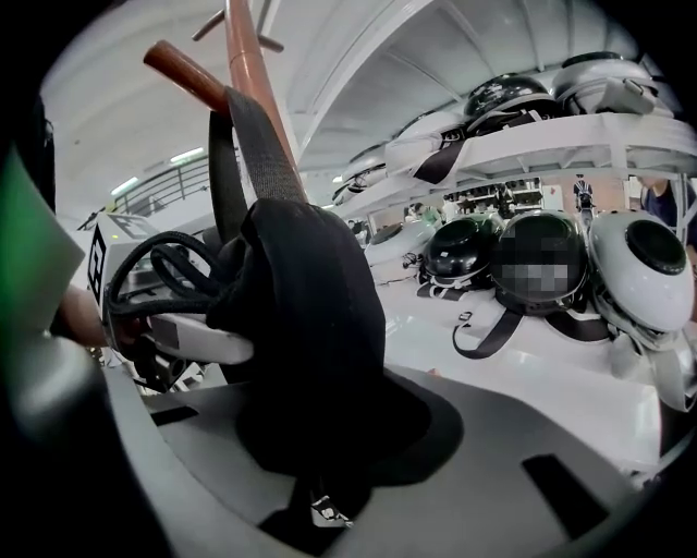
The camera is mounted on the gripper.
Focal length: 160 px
> Say the depth of the surface at (x=387, y=178). In inches, please.
Seen from the camera, the surface at (x=387, y=178) lies at a depth of 17.6 in.
> I'm checking: the surface at (x=378, y=164) further than 56 in from the camera? Write 1 for yes and 0 for no.
0
> How far back from the lens is the surface at (x=333, y=154)? In inches, please.
The estimated depth of the surface at (x=333, y=154) from the camera is 37.6 in.
> Judging from the image, how far is the surface at (x=503, y=259) from the surface at (x=378, y=164)? In inches, please.
distance from the surface at (x=503, y=259) to the surface at (x=378, y=164) is roughly 24.7 in
> How far does the surface at (x=307, y=164) lie from the point of view of this shot? In inches, please.
The distance from the camera to the surface at (x=307, y=164) is 37.8 in.
